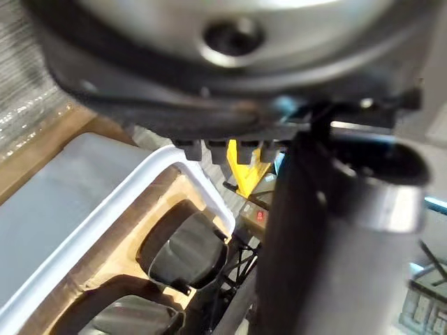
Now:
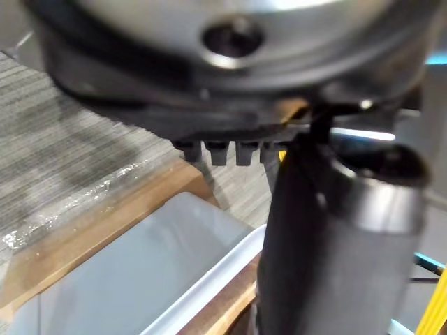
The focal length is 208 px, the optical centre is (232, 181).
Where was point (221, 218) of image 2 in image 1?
[121, 150]
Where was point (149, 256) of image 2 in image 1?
[48, 203]
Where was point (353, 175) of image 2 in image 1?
moved
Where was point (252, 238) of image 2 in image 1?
[149, 161]
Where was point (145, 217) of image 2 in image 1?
[42, 167]
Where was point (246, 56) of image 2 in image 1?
moved
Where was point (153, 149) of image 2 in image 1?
[34, 87]
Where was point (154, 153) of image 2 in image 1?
[38, 92]
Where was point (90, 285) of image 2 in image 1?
out of view
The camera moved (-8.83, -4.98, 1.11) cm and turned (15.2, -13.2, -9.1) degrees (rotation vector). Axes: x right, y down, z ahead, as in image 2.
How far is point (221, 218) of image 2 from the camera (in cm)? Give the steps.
In image 1: (121, 150)
Lens distortion: small
Corrected for the turn = (121, 150) rotated by (-15.2, 13.2, 9.1) degrees = (179, 194)
Disparity in x = 179 - 221 = -42 px
Pixels from centre = 179 - 232 = -53 px
Depth = (focal length × move right - pixels from centre × move ahead) / disparity = (208 × (-8.83) - (-53) × 1.11) / (-42) = (-1836.64 - (-58.83)) / (-42) = -1777.81 / (-42) = 42.3 cm
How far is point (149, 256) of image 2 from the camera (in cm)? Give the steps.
In image 1: (48, 203)
Lens distortion: small
Corrected for the turn = (48, 203) rotated by (-15.2, 13.2, 9.1) degrees = (109, 230)
Disparity in x = 109 - 149 = -40 px
Pixels from centre = 109 - 232 = -123 px
Depth = (focal length × move right - pixels from centre × move ahead) / disparity = (208 × (-8.83) - (-123) × 1.11) / (-40) = (-1836.64 - (-136.53)) / (-40) = -1700.11 / (-40) = 42.5 cm
